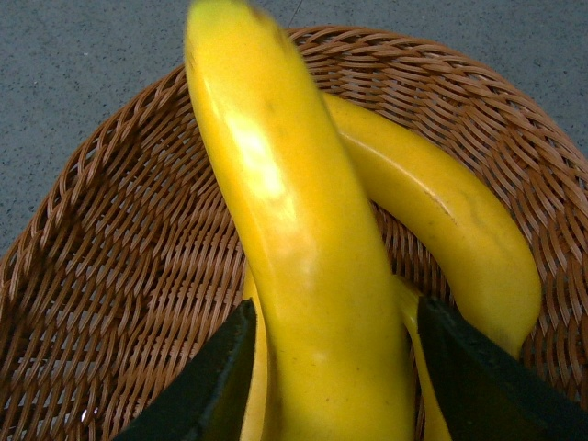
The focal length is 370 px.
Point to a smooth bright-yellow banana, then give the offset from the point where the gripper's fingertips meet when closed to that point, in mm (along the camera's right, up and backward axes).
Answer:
(294, 258), offset (-8, 14, 10)

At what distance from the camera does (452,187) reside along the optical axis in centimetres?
17.9

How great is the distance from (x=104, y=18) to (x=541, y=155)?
1.185 feet

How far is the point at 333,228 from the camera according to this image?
9.0 centimetres

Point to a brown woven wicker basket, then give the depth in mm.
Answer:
[110,239], 192 mm

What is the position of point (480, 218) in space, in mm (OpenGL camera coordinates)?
(87, 3, -170)

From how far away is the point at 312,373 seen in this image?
0.091m

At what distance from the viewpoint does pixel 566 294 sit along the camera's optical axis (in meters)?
0.159

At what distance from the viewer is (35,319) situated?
16.2 centimetres

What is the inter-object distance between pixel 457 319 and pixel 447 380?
0.047ft

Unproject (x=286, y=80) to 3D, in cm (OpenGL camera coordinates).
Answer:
(-0.2, 3.8, -9.6)

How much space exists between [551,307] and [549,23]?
0.869ft

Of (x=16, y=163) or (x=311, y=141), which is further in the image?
(x=16, y=163)

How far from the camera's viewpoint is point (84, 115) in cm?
27.7

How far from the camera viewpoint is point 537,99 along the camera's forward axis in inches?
10.40

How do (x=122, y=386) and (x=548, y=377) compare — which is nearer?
(x=548, y=377)

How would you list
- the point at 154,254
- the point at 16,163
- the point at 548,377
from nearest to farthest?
the point at 548,377
the point at 154,254
the point at 16,163

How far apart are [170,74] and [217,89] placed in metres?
0.125

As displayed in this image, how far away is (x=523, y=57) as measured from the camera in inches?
11.16
